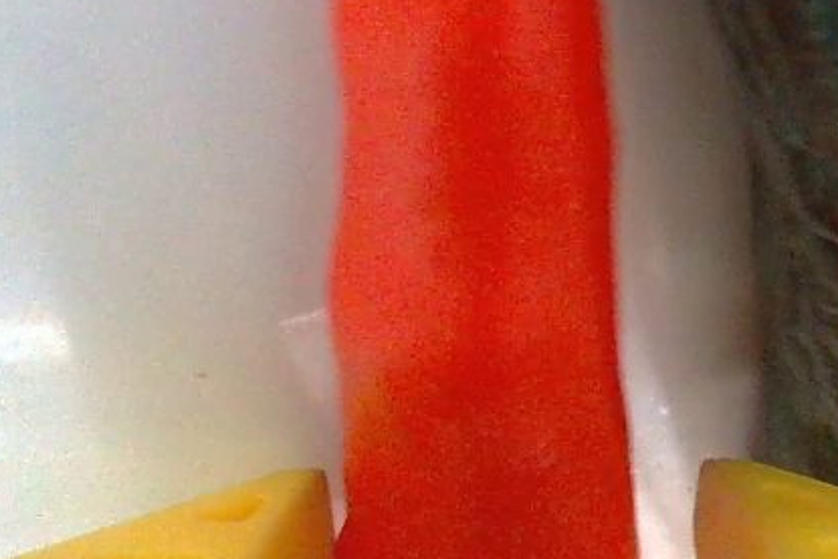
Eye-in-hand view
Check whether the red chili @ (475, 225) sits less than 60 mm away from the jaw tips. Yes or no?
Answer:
yes
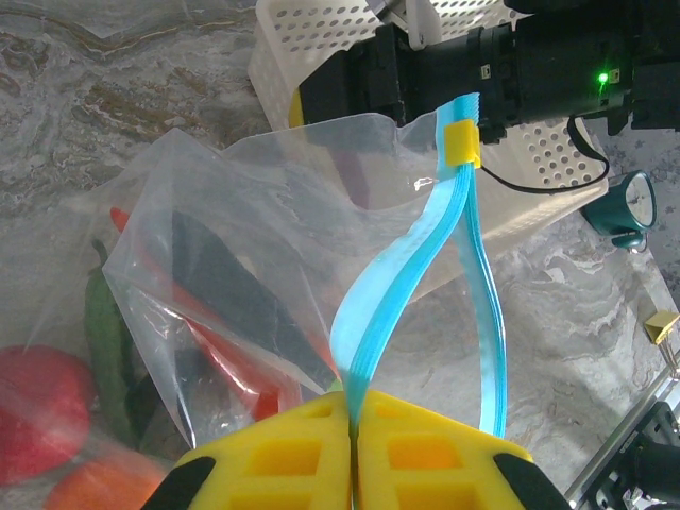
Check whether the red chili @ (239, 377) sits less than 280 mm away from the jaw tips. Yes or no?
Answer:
yes
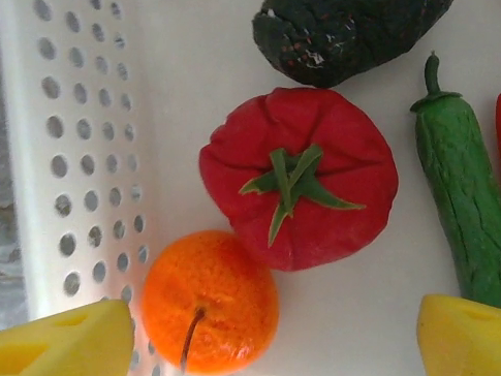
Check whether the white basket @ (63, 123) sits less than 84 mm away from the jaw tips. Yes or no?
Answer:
no
